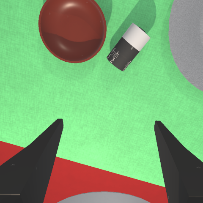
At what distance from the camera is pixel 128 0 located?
0.910 ft

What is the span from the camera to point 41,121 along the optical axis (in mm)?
364

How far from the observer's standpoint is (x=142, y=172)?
0.377 m

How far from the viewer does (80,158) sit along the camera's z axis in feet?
1.256

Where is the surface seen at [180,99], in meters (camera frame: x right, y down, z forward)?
(0.132, -0.002, 0.318)

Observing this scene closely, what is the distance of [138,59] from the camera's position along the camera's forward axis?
30.4 centimetres

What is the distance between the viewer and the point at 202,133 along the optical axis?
13.13 inches

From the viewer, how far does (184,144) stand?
34.6 cm

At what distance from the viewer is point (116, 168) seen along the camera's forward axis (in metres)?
0.381

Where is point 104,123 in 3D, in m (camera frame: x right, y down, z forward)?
(0.005, 0.039, 0.350)

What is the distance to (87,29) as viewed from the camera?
0.966ft

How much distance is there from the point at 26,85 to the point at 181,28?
26.0 centimetres

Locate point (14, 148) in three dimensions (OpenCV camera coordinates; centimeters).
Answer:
(-55.9, 30.2, 132.2)
